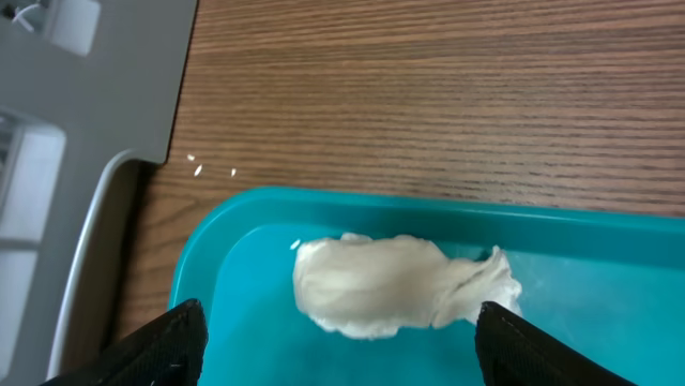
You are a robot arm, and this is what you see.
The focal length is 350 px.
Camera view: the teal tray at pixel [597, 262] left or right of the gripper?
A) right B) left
A

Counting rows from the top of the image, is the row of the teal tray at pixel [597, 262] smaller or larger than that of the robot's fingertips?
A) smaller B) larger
A

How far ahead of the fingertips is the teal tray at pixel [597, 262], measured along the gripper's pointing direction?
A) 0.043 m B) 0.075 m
A

